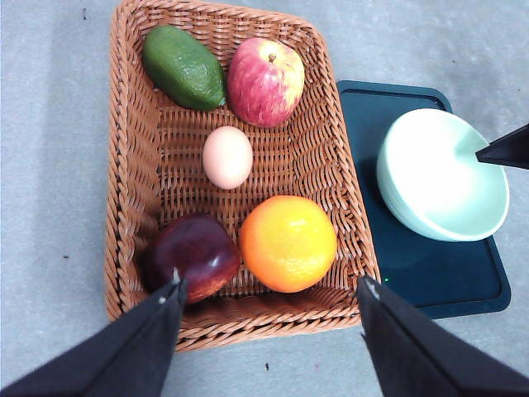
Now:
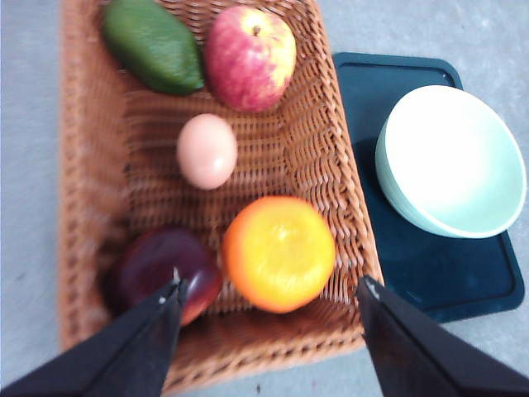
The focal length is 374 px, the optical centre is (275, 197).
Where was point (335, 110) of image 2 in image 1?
[338, 126]
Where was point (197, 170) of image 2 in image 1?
[218, 172]
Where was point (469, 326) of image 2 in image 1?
[459, 324]
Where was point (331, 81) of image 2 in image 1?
[334, 102]
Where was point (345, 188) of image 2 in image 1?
[346, 191]
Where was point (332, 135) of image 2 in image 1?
[335, 146]
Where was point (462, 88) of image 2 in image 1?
[452, 112]
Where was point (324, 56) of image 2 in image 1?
[329, 81]
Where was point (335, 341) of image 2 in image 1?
[335, 315]
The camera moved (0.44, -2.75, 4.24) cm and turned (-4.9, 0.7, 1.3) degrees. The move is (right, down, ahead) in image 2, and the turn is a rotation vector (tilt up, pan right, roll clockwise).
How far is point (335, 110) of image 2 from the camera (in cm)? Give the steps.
Same point in image 1: (338, 126)
Lens distortion: small
With the camera's turn undone = (338, 126) rotated by (4.9, -0.7, -1.3) degrees = (333, 91)
Shift in y = 91 - 110 = -19 px
Pixels from centre = 91 - 197 = -106 px
Depth = (focal length × move down - pixels from centre × move ahead) / shift = (374 × (-2.75) - (-106) × 4.24) / (-19) = (-1028.5 - (-449.44)) / (-19) = -579.06 / (-19) = 30.5 cm
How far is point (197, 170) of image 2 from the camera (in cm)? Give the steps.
Same point in image 1: (218, 172)
Lens distortion: small
With the camera's turn undone = (218, 172) rotated by (4.9, -0.7, -1.3) degrees = (212, 141)
Shift in y = 141 - 170 = -29 px
Pixels from centre = 141 - 197 = -56 px
Depth = (focal length × move down - pixels from centre × move ahead) / shift = (374 × (-2.75) - (-56) × 4.24) / (-29) = (-1028.5 - (-237.44)) / (-29) = -791.06 / (-29) = 27.3 cm
